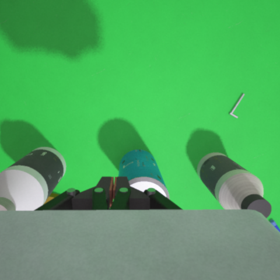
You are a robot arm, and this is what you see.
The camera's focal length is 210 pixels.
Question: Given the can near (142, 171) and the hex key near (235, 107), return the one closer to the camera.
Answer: can

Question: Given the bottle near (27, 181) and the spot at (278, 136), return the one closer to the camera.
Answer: bottle near (27, 181)

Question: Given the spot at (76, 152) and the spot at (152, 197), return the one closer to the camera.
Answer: spot at (152, 197)

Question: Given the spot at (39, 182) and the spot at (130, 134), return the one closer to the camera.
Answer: spot at (39, 182)

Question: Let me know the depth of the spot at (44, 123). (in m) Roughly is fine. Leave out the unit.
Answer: 0.34

